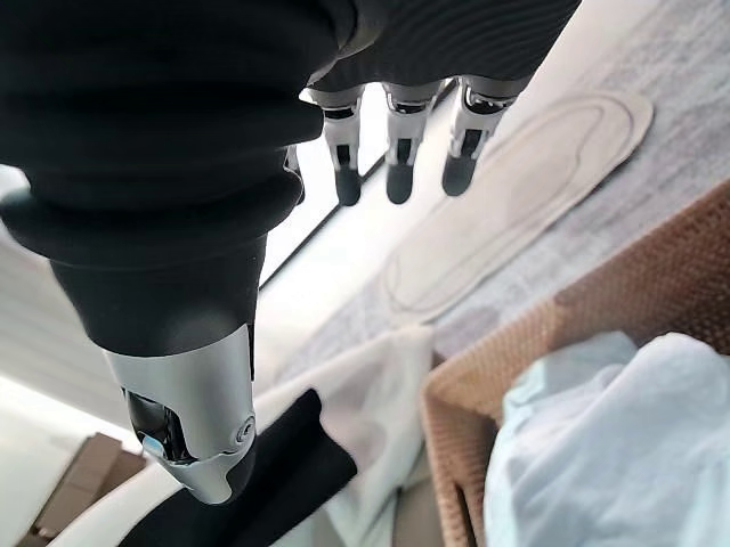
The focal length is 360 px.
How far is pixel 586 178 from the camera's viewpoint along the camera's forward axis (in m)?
0.752

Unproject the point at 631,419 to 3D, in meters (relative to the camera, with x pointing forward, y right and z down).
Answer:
(0.235, 0.181, 0.084)

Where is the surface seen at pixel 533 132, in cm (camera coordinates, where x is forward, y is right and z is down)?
(100.6, 50.3, -43.3)

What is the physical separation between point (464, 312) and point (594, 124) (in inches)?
20.94

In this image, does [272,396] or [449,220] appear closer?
[272,396]

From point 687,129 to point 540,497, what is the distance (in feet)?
2.451

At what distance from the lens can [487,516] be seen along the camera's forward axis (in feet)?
0.888

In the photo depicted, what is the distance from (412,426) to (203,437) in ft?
1.027

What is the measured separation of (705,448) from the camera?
21.1 cm

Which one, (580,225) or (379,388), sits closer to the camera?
(379,388)

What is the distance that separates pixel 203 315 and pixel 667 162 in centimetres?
83.6

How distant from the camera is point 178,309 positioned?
6.6 cm

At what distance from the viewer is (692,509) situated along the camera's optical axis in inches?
7.76

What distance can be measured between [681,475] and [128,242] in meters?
0.296

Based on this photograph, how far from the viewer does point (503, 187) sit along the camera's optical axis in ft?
3.139

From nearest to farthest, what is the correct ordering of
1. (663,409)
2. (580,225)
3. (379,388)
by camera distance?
1. (663,409)
2. (379,388)
3. (580,225)

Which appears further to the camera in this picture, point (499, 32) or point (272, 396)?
point (272, 396)

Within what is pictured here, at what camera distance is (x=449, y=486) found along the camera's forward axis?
0.304 meters

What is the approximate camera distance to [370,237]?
142.1 cm

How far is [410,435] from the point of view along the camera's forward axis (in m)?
0.366

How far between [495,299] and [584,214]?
0.227m

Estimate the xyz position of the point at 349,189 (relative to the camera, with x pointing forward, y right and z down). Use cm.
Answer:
(16.6, 0.0, -4.6)

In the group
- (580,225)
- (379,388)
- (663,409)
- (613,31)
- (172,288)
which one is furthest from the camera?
(613,31)
